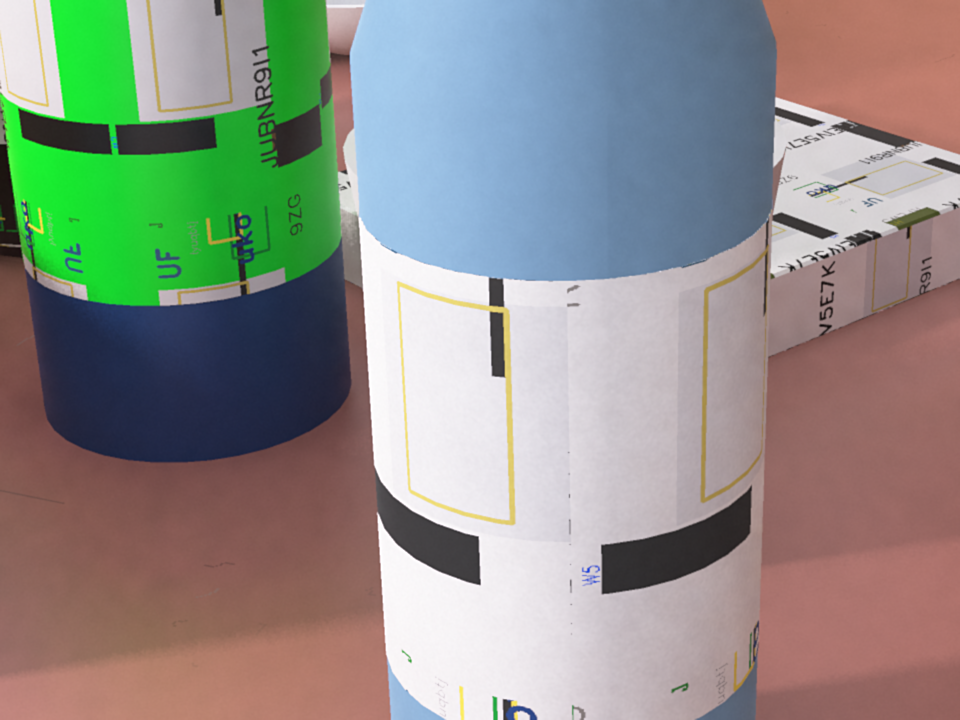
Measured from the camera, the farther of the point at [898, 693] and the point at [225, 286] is the point at [225, 286].
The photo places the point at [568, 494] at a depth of 28.0 centimetres.
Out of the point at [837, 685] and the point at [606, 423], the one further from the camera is the point at [837, 685].
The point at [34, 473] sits 46.6 centimetres from the camera.
